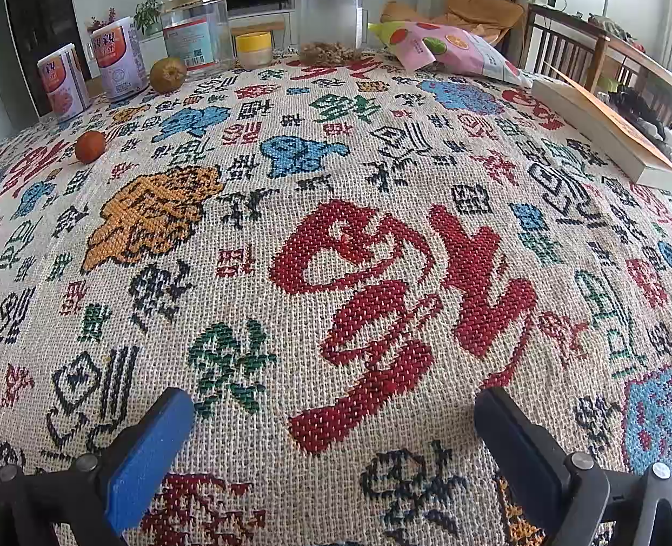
Prompt: Do you see a snack bag anywhere? Answer yes or no.
Response: yes

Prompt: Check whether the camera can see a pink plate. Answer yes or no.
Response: no

Prompt: Given 5.2 inches, is the spot at (160,145) nearer the camera than that? Answer yes or no.
Response: no

Prompt: Am I right that the spot at (383,493) is closer to the camera than the spot at (206,397), or not? Answer yes or no.
Response: yes

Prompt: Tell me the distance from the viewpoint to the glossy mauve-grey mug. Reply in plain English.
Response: The camera can't see the glossy mauve-grey mug from here.

